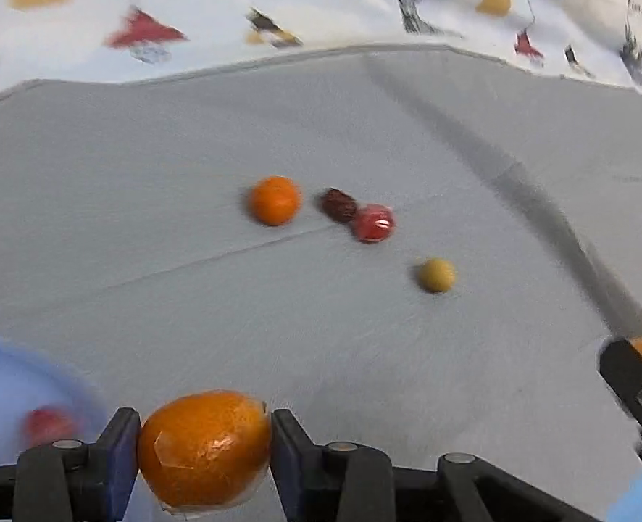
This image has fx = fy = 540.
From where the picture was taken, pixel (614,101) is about 31.8in away.
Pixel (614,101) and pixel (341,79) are 22.4in apart.
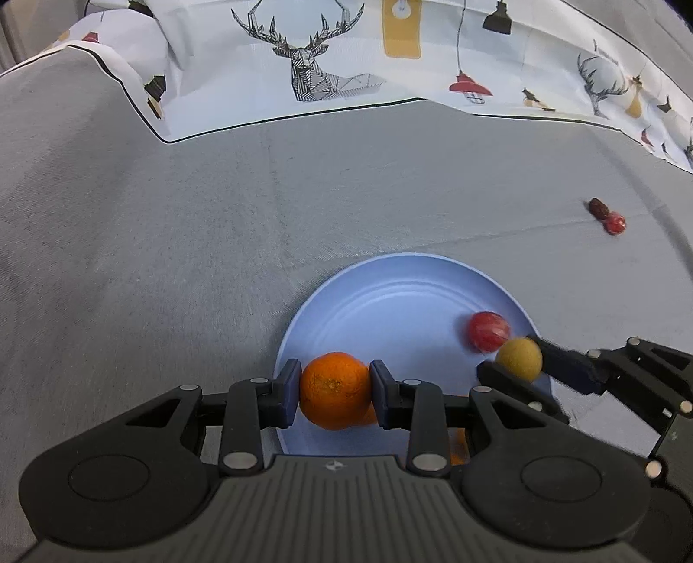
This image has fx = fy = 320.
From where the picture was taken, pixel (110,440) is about 2.2in away.
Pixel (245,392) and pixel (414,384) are 2.2in apart.
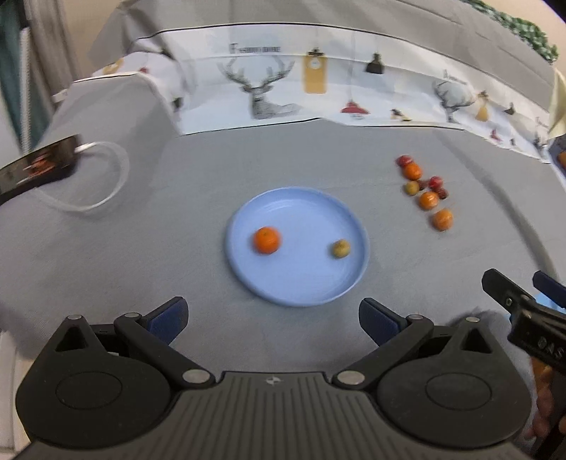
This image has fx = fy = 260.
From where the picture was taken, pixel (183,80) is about 20.6in away.
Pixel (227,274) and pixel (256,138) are 12.4in apart.
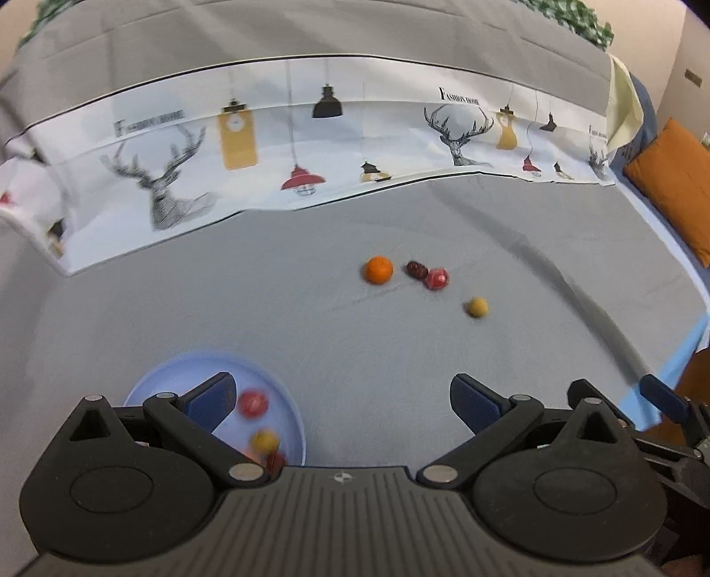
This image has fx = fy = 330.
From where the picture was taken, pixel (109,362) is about 12.6in away.
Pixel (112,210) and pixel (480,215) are 25.7in apart.
